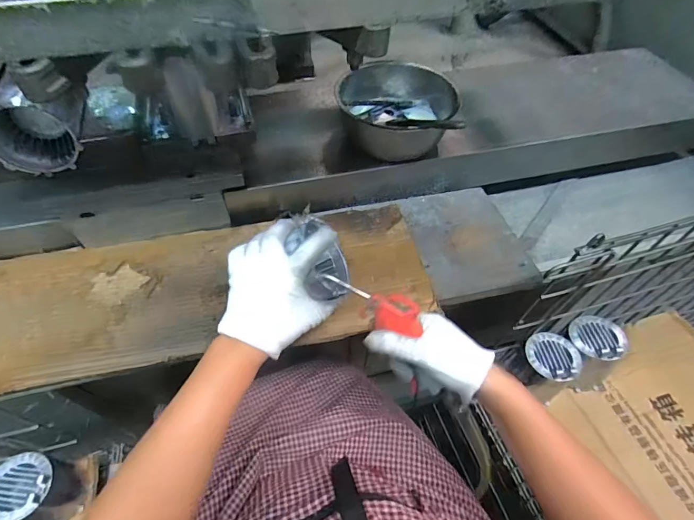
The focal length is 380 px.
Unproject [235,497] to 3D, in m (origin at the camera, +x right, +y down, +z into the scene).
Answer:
(-0.137, 0.290, 0.450)

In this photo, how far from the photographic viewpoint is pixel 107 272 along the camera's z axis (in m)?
0.525

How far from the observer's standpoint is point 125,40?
1.021 feet

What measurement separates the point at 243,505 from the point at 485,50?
1212mm

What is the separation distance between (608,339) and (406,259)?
39.8 centimetres

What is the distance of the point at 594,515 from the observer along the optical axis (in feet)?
1.092

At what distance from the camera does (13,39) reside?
0.290m

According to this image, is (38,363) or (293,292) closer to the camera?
(293,292)

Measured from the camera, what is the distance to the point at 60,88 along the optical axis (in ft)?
1.060

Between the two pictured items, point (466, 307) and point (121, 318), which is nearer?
point (121, 318)

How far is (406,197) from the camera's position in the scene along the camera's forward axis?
2.179 ft

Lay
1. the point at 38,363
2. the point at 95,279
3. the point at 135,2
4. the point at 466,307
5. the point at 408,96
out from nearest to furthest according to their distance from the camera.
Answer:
1. the point at 135,2
2. the point at 38,363
3. the point at 95,279
4. the point at 408,96
5. the point at 466,307

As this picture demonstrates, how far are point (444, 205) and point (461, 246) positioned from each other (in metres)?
0.090

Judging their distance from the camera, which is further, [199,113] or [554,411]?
[554,411]

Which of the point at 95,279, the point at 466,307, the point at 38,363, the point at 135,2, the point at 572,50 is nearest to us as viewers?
the point at 135,2

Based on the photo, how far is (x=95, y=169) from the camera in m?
0.495

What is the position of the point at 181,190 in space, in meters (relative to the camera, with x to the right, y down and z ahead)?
(-0.233, -0.097, 0.527)

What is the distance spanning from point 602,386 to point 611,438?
0.090 m

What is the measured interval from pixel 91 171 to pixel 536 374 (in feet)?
2.418

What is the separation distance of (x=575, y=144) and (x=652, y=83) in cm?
20.1

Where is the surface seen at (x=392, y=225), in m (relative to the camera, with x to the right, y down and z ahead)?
(0.069, -0.053, 0.594)

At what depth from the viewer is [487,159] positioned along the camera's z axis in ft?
2.342

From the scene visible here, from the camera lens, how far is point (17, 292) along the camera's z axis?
1.624ft
